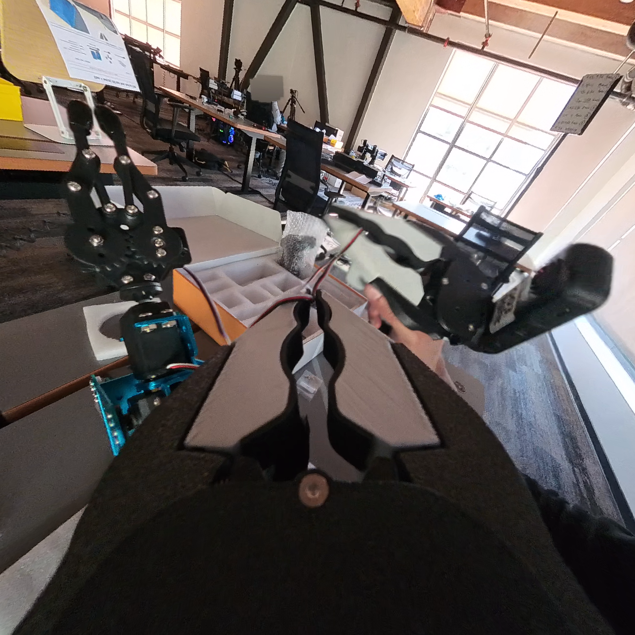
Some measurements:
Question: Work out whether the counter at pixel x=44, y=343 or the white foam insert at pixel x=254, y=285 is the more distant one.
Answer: The white foam insert

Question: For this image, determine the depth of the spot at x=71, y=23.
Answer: 76.1 centimetres

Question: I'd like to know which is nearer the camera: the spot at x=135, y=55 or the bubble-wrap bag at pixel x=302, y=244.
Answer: The bubble-wrap bag at pixel x=302, y=244

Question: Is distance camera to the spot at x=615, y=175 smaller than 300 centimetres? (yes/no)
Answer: No

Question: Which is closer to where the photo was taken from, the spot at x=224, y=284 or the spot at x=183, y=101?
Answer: The spot at x=224, y=284

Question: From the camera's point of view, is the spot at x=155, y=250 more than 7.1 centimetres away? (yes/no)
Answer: Yes

